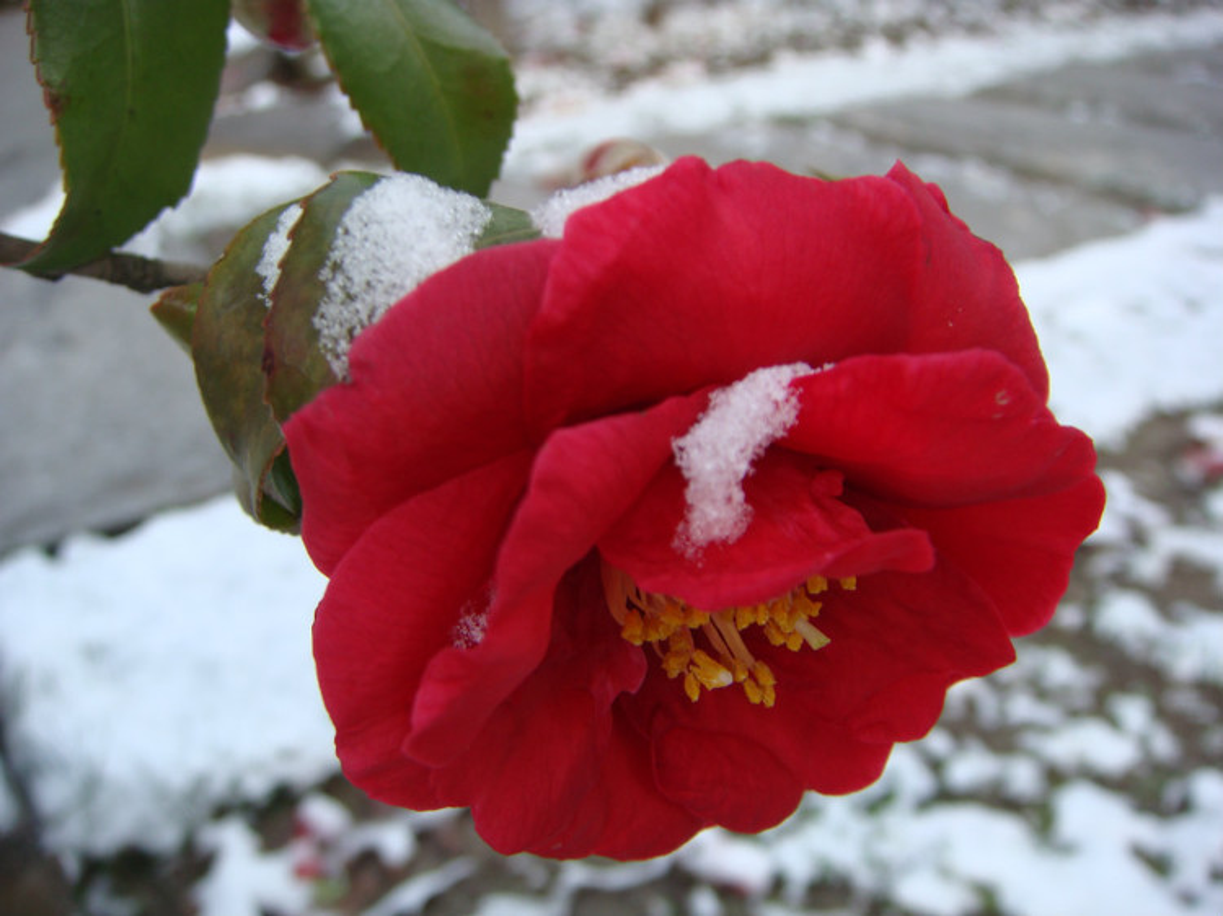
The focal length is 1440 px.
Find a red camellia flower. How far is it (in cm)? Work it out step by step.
Location: (685, 506)
Edges: (320, 675), (1031, 343)
Span in pixels = √((1031 − 320)² + (675 − 343)²) = 785 px
True span ≈ 8.8 cm
Distance = focal length × true span ÷ span in pixels = 1440 × 8.8 ÷ 785 = 16.1 cm
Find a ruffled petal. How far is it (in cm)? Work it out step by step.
Location: (719, 286)
Edges: (530, 338), (918, 227)
Span in pixels = √((918 − 530)² + (338 − 227)²) = 404 px
True span ≈ 4.5 cm
Distance = focal length × true span ÷ span in pixels = 1440 × 4.5 ÷ 404 = 16.0 cm
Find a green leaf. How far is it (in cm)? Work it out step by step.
Location: (243, 377)
Edges: (234, 237), (269, 527)
Span in pixels = √((269 − 234)² + (527 − 237)²) = 292 px
True span ≈ 3.7 cm
Distance = focal length × true span ÷ span in pixels = 1440 × 3.7 ÷ 292 = 18.2 cm
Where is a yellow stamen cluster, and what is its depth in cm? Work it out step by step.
Location: (718, 631)
Edges: (617, 621), (825, 641)
Span in pixels = √((825 − 617)² + (641 − 621)²) = 209 px
True span ≈ 2.7 cm
Distance = focal length × true span ÷ span in pixels = 1440 × 2.7 ÷ 209 = 18.6 cm
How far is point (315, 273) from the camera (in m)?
0.171
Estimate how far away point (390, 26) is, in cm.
21.5
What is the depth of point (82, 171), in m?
0.203
